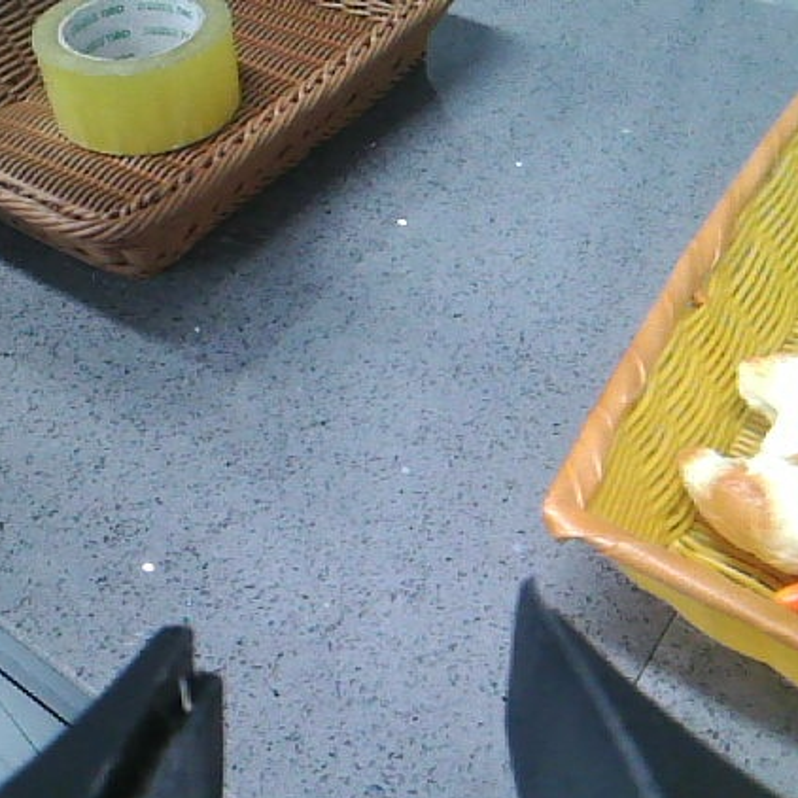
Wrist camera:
Would shifting the gripper slightly rightward, as seen by the camera, bring it nearer to the tape?
no
If the gripper and the tape were listed in the camera's left-to-right order, would the tape come first?
yes
